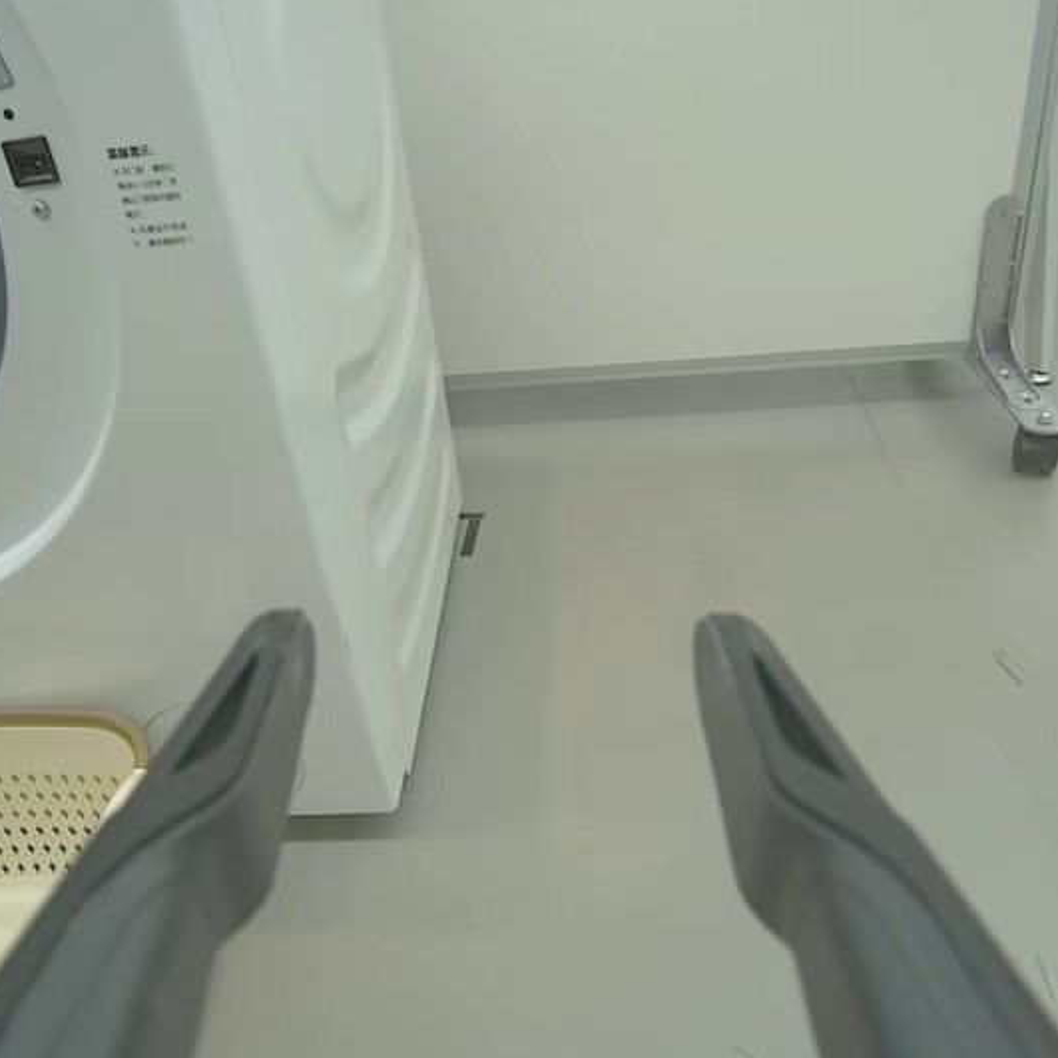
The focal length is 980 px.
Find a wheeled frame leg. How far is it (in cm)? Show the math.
Location: (1001, 230)
Edge pixels: (984, 224), (1035, 475)
Span in the image = sqrt((1035 - 984)**2 + (475 - 224)**2) = 256 px
True span ~ 25.9 cm
Depth = focal length * true span / span in the image = 980 * 25.9 / 256 = 99.1 cm
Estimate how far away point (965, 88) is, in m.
0.884
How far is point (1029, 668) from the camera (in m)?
0.747
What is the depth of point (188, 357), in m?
0.478
